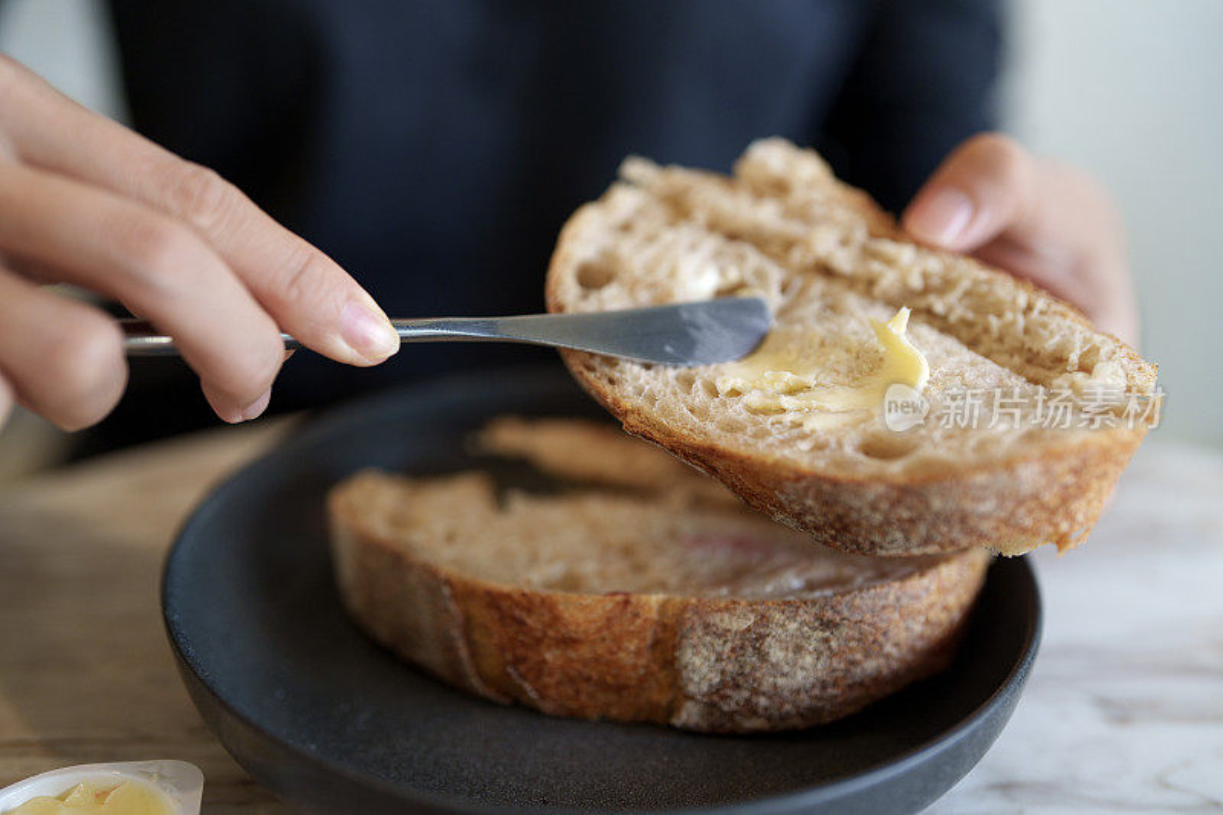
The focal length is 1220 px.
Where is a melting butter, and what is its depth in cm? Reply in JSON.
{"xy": [815, 392], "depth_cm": 24.7}
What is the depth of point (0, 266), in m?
0.209
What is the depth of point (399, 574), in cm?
28.0
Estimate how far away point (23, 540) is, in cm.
34.1
